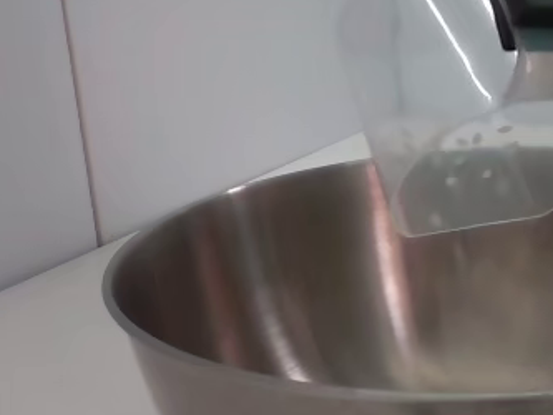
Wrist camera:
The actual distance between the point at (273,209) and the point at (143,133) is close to 11.0 in.
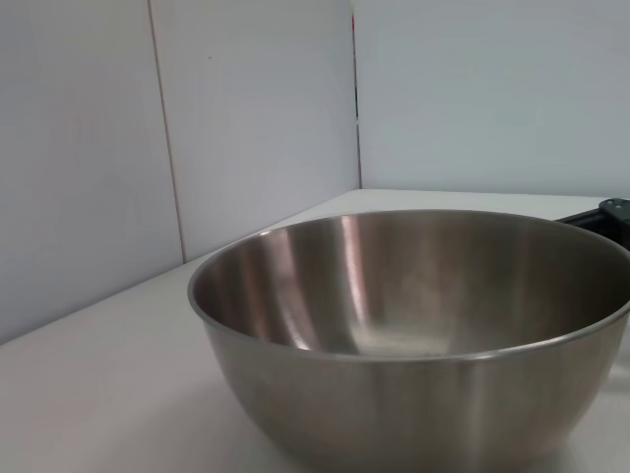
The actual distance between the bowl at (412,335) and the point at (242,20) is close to 17.1 in.
